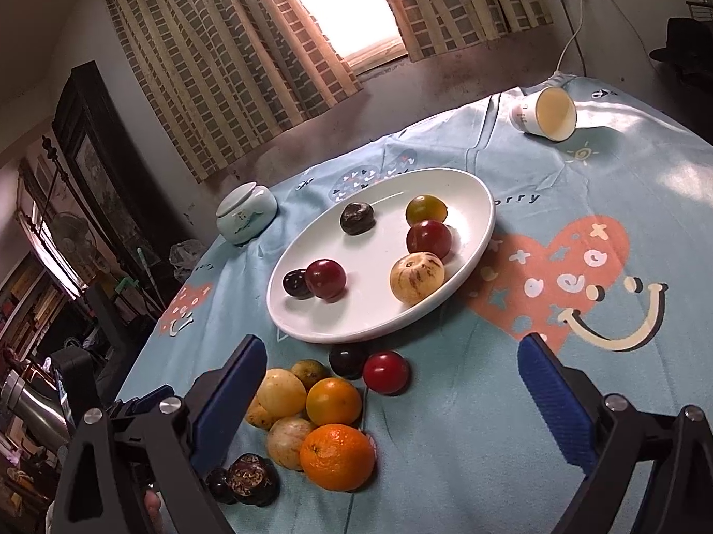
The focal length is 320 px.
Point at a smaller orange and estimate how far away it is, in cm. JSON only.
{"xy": [333, 402], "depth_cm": 19.3}
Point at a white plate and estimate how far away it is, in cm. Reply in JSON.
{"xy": [368, 311], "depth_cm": 28.2}
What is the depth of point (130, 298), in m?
2.071
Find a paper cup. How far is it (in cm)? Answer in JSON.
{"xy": [546, 112], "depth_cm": 34.4}
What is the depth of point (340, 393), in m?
0.197
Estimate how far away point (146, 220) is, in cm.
128.3
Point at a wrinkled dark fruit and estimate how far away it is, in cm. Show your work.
Pixel: (356, 217)
Opposite edges: (339, 221), (374, 215)
Apparent span = √((374 - 339)² + (221 - 215)²) = 36 px
True span ≈ 4.4 cm
Depth = focal length × true span / apparent span = 320 × 4.4 / 36 = 39.1 cm
